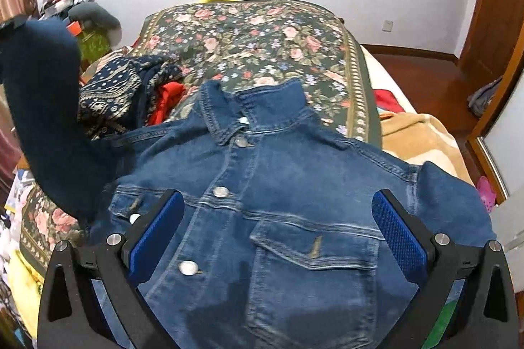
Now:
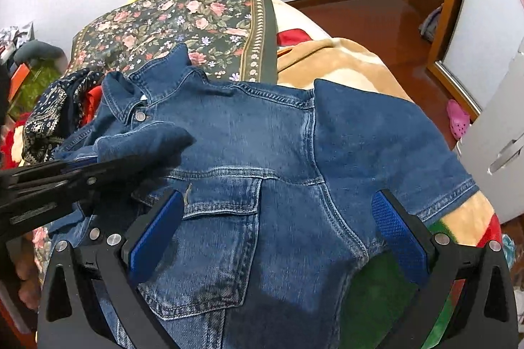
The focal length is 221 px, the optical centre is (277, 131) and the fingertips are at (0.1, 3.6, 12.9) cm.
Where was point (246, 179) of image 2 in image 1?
[367, 238]
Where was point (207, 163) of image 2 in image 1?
[329, 216]
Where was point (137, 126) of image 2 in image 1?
[238, 152]
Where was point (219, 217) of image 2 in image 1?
[347, 270]
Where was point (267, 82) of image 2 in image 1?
[374, 145]
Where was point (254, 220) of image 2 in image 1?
[372, 274]
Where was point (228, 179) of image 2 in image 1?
[353, 237]
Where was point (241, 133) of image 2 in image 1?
[354, 191]
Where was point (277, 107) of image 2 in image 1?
[384, 173]
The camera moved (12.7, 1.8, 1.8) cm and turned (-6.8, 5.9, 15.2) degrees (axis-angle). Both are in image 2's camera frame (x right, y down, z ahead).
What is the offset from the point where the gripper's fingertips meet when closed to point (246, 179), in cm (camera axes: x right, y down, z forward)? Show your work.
Same point in image 1: (367, 238)
Lens distortion: too large to triangulate
Estimated depth ≈ 20.4 cm
Right of the camera ≈ -2.9 cm
Down from the camera ≈ 4.6 cm
Offset = (right, down, depth) - fingertips = (-2.9, 4.6, 20.4) - (0.1, 3.6, 12.9) = (-3.0, 1.0, 7.5) cm
Between the fingers? no
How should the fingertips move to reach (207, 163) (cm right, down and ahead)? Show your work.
Same point in image 1: (329, 216)
Lens distortion: too large to triangulate
Estimated depth ≈ 21.9 cm
Right of the camera ≈ -7.2 cm
Down from the camera ≈ 3.4 cm
Offset = (right, down, depth) - fingertips = (-7.2, 3.4, 21.9) - (0.1, 3.6, 12.9) = (-7.3, -0.2, 9.0) cm
Between the fingers? no
